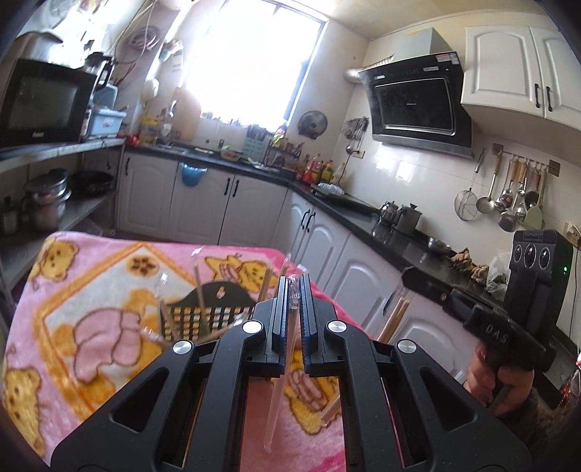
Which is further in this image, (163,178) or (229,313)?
(163,178)

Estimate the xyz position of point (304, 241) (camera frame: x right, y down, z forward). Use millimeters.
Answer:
(85, 62, 1342)

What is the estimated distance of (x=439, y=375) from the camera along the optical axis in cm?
4.7

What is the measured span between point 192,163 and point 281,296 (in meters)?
1.491

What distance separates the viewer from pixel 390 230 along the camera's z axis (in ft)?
3.632

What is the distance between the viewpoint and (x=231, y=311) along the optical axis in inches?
12.16

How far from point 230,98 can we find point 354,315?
205.5 centimetres

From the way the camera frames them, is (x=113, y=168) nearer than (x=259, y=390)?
No

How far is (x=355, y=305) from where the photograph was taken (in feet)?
2.781

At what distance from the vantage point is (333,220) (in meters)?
1.105

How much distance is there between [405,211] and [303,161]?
3.962 ft

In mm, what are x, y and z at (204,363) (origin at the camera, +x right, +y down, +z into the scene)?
(-30, 47, 65)

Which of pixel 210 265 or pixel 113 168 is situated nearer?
pixel 210 265

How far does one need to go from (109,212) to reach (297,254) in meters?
1.382

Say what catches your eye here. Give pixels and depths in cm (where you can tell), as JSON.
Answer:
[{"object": "pink bear-print blanket", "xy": [90, 291]}, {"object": "black slotted utensil holder", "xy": [214, 309], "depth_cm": 29.2}]

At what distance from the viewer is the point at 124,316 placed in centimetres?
31.1

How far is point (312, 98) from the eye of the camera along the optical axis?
1957 mm

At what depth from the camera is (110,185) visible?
1.129 metres
